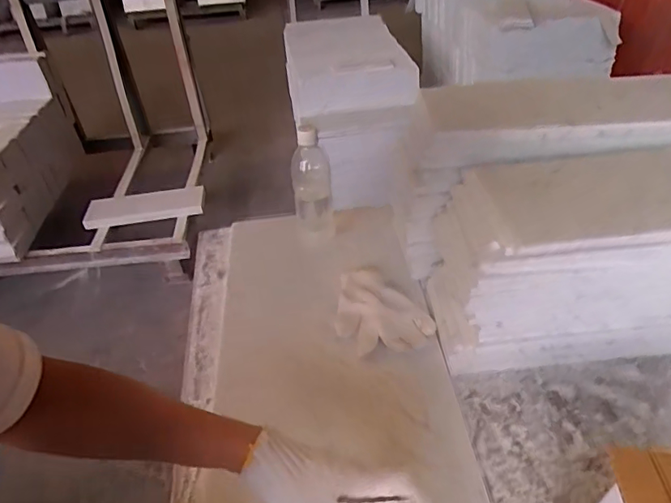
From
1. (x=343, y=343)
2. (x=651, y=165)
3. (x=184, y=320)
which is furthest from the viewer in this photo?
(x=184, y=320)

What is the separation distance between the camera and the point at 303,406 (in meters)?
0.636

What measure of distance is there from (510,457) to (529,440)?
0.106 ft

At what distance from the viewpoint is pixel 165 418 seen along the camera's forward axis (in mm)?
429

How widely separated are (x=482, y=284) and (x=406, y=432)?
20.0cm

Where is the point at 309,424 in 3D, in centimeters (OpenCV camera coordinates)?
(-3.1, 20.5, 62.1)

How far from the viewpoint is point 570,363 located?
2.227ft

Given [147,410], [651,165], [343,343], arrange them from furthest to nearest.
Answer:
[343,343] > [651,165] > [147,410]

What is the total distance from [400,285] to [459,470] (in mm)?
309

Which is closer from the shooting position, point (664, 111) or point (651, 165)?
point (651, 165)

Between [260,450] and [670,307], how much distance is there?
19.08 inches

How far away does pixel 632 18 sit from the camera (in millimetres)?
2301

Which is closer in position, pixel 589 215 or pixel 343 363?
pixel 589 215

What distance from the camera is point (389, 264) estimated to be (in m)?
0.805

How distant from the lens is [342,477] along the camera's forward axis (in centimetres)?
41.0

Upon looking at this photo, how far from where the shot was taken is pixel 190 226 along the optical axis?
2224 millimetres

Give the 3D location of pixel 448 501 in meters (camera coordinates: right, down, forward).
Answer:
(0.119, 0.264, 0.552)

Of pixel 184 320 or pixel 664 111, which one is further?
pixel 184 320

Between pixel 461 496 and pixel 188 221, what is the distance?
6.112ft

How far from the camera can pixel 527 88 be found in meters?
0.721

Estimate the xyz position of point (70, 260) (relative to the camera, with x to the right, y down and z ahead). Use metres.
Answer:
(-1.044, 0.037, 2.066)

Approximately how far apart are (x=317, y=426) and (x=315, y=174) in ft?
1.348

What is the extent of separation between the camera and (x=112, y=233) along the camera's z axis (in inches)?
85.17
